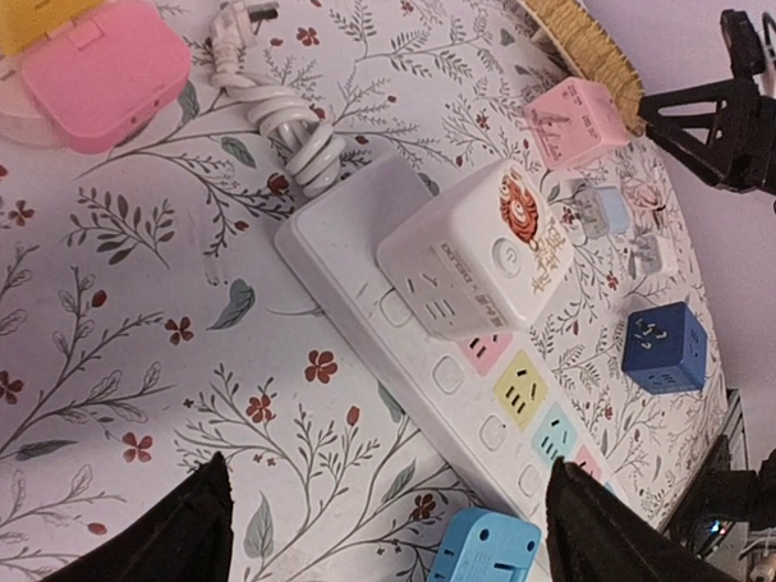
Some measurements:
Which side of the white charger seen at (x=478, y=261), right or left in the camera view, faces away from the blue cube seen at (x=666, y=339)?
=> Left.
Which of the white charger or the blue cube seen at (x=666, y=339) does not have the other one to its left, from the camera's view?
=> The white charger.
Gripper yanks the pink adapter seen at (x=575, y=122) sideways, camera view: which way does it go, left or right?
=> Left.
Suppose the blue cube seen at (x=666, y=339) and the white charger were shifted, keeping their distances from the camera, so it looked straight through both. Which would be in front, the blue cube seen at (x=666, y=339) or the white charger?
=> The white charger.
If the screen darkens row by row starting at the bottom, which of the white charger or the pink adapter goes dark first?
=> The white charger.
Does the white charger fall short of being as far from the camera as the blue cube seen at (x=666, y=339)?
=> Yes.
